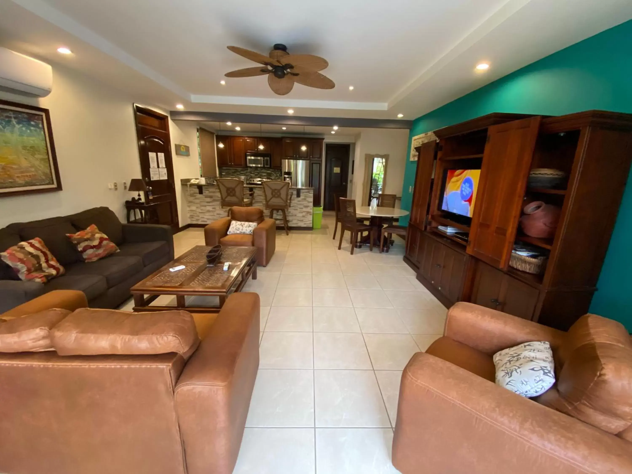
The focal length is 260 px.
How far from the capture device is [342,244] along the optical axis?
5059 millimetres

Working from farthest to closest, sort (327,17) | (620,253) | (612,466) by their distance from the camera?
1. (327,17)
2. (620,253)
3. (612,466)

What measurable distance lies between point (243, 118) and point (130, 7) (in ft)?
10.5

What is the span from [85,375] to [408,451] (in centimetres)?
130

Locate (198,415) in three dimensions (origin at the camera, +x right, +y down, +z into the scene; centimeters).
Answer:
(-43, 65, 95)

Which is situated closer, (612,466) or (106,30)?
(612,466)

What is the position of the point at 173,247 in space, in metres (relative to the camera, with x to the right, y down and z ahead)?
(-2.07, 0.15, 3.77)

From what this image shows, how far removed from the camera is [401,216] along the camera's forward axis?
491 centimetres

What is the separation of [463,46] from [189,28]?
94.9 inches

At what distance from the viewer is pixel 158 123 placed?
15.9 feet

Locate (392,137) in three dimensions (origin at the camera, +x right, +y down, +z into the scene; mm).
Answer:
(1948, -2534, 6621)

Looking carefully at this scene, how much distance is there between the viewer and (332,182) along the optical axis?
27.9 feet

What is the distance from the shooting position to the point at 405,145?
6754mm

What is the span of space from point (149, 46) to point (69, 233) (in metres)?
2.08

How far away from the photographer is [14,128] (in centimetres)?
242

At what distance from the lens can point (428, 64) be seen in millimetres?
2893

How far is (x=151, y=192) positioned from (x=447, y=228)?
472cm

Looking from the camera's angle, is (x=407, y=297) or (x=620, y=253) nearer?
(x=620, y=253)

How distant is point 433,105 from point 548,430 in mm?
4368

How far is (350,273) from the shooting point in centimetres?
363

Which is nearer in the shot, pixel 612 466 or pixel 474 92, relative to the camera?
pixel 612 466

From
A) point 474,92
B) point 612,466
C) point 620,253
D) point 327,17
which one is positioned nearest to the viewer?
point 612,466

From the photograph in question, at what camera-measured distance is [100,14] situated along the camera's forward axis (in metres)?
2.08
